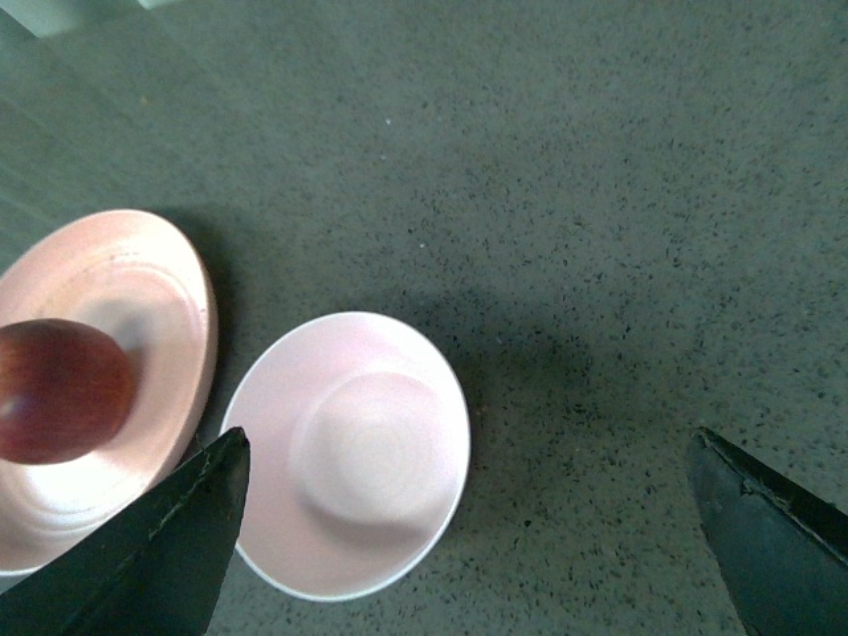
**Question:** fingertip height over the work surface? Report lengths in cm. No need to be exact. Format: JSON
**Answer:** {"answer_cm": 14}

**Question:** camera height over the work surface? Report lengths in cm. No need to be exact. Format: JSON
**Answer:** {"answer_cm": 24}

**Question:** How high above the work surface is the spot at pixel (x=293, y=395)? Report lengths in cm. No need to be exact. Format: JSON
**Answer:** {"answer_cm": 2}

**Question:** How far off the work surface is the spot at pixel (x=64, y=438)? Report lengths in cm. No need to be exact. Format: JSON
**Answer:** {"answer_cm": 4}

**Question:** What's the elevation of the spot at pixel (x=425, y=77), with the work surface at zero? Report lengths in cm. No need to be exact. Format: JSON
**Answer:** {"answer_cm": 0}

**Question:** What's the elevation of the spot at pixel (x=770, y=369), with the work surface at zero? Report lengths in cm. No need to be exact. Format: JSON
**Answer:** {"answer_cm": 0}

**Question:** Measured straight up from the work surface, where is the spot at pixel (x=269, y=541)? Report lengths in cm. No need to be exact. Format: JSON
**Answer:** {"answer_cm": 2}

